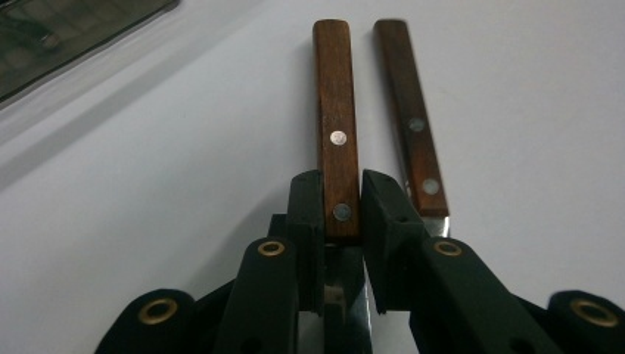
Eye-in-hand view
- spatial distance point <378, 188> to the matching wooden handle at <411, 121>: 5 centimetres
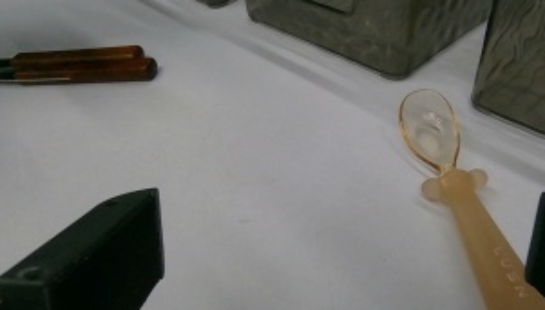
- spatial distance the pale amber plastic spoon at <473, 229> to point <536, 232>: 6 centimetres
